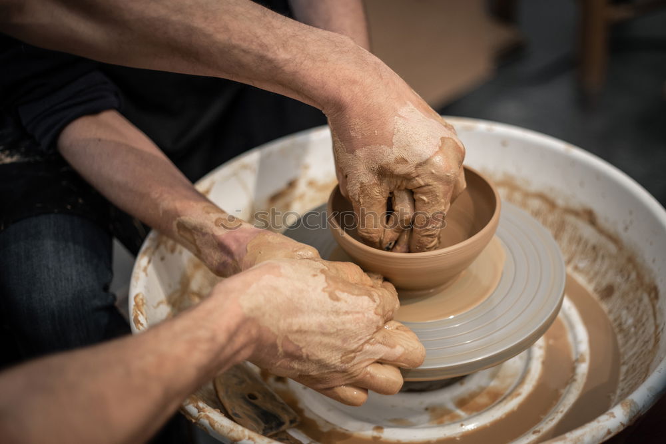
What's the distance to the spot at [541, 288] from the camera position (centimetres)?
77.1
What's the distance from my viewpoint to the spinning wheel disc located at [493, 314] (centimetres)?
75.6
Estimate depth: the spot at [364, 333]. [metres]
0.649
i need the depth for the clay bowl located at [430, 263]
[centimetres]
71.4
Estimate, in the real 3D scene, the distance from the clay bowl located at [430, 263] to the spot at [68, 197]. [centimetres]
42.8
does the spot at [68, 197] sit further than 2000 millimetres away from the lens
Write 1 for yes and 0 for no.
0
